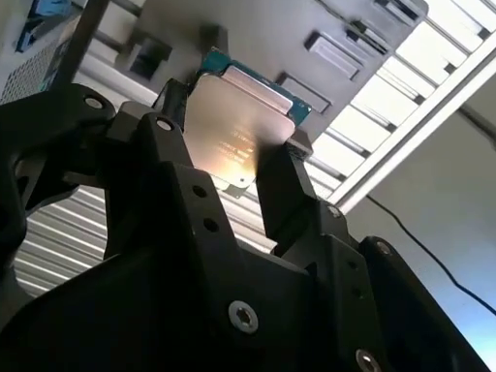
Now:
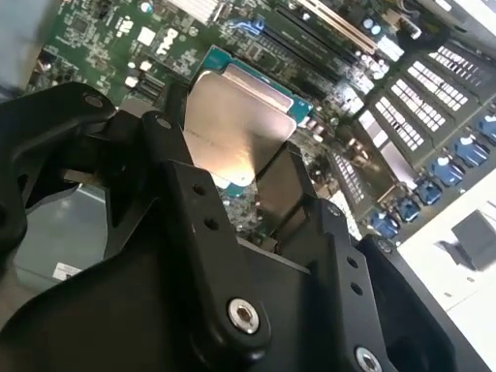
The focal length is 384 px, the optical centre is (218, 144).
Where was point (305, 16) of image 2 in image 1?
out of view
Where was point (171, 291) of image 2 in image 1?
on the gripper
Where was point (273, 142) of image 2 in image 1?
moved
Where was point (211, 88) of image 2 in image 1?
moved
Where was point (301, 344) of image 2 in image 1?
on the gripper
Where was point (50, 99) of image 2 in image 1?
on the gripper
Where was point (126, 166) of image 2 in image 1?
on the gripper
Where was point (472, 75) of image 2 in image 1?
out of view
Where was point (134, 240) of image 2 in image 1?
on the gripper
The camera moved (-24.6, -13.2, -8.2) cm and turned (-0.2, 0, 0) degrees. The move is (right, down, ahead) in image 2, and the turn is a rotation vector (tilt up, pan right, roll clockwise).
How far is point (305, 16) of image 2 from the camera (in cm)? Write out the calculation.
Match in image 1: out of view, so can't triangulate
Estimated depth ~ 31.9 cm
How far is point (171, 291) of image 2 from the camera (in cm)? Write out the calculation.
Match in image 1: it moves with the camera, so can't triangulate
Estimated depth ~ 7.0 cm
